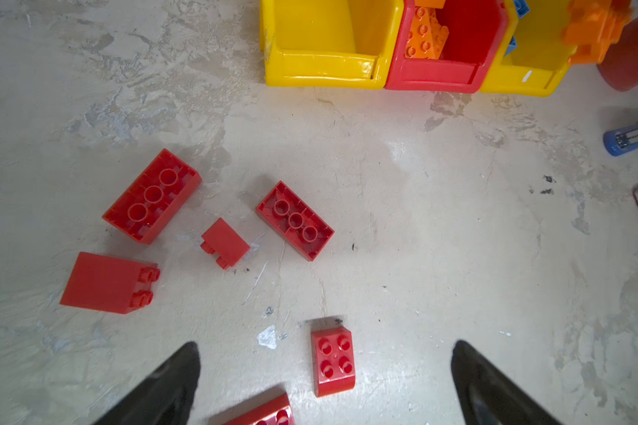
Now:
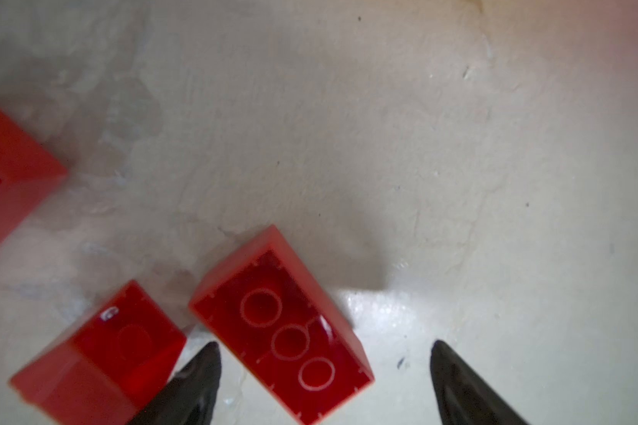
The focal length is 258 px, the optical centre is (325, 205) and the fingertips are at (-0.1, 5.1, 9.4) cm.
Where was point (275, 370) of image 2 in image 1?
[292, 233]
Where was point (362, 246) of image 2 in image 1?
[317, 192]
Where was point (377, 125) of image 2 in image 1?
[308, 145]
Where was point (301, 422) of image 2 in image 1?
[309, 257]
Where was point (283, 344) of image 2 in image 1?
[293, 221]
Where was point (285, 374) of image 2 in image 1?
[296, 235]
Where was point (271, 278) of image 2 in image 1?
[283, 195]
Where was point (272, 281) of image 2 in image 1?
[284, 195]
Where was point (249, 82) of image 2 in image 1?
[259, 140]
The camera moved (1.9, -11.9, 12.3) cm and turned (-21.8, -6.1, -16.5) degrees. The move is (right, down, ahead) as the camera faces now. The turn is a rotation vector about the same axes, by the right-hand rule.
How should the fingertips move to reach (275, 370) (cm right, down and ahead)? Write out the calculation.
In image 1: (292, 233)
Lens distortion: small
With the camera's turn undone = (292, 233) rotated by (21.8, 6.1, 16.5) degrees = (327, 127)
Disparity in y = 127 − 370 = -243 px
Pixels from centre = 127 − 205 = -78 px
Depth = (focal length × move down − pixels from centre × move ahead) ÷ disparity = (258 × (-11.9) − (-78) × 12.3) ÷ (-243) = (-3070.2 − (-959.4)) ÷ (-243) = -2110.8 ÷ (-243) = 8.7 cm
Right of the camera ≈ -1.7 cm
Down from the camera ≈ 5.2 cm
Offset = (right, down, depth) − fingertips = (-1.7, 5.2, 8.7) − (-0.1, 5.1, 9.4) = (-1.6, 0.1, -0.7) cm
Between the fingers? yes
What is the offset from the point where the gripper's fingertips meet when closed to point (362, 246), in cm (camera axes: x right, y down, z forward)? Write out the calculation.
In image 1: (317, 192)
Lens distortion: small
With the camera's turn undone = (317, 192) rotated by (21.8, 6.1, 16.5) degrees = (365, 90)
Disparity in y = 90 − 246 = -156 px
Pixels from centre = 90 − 205 = -115 px
Depth = (focal length × move down − pixels from centre × move ahead) ÷ disparity = (258 × (-11.9) − (-115) × 12.3) ÷ (-156) = (-3070.2 − (-1414.5)) ÷ (-156) = -1655.7 ÷ (-156) = 10.6 cm
Right of the camera = (x − centre x) × depth ÷ focal length = (362 − 325) × 10.6 ÷ 258 = 1.5 cm
Down from the camera = (y − centre y) × depth ÷ focal length = (246 − 205) × 10.6 ÷ 258 = 1.7 cm
Offset = (right, down, depth) − fingertips = (1.5, 1.7, 10.6) − (-0.1, 5.1, 9.4) = (1.6, -3.4, 1.2) cm
Between the fingers? no
